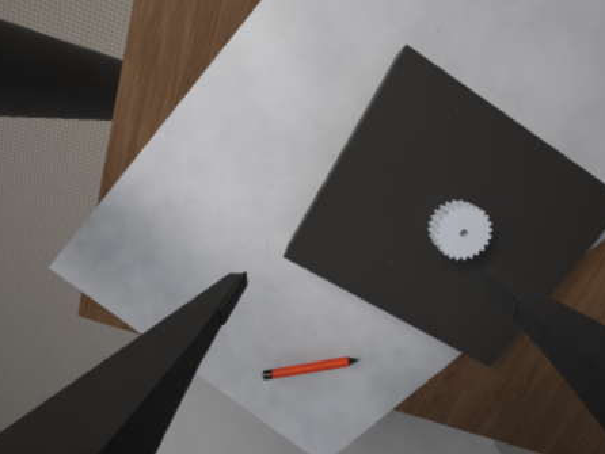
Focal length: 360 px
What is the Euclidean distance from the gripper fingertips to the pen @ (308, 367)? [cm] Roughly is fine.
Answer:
Around 25 centimeters to the pen @ (308, 367).
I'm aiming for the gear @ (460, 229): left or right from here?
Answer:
Right, I think.
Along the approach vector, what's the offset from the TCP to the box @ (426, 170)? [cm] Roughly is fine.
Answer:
Roughly 14 centimeters.
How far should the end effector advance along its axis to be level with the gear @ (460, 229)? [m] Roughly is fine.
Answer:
The gear @ (460, 229): 0.12 meters.
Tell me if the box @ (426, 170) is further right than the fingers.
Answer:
Yep.
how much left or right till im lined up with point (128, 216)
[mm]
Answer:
Probably 209 millimeters to the left.
